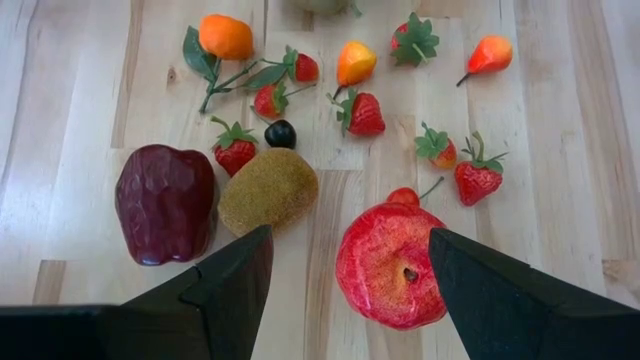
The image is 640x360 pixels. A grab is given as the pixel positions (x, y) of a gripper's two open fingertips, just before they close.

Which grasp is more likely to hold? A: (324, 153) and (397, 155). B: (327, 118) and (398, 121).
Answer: B

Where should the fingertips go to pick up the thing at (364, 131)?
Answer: [[327, 112], [398, 122]]

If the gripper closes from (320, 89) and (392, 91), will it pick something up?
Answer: No

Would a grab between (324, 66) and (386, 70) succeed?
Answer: Yes

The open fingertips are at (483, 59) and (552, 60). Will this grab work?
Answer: No

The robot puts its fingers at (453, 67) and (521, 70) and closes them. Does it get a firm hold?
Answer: Yes

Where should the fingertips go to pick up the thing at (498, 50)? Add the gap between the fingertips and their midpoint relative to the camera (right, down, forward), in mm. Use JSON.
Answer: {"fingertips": [[457, 55], [516, 69]], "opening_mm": 49, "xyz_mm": [137, -101, 268]}

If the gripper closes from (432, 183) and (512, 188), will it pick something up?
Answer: Yes

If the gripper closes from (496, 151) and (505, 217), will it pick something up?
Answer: No

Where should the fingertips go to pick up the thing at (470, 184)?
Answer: [[439, 181], [505, 183]]

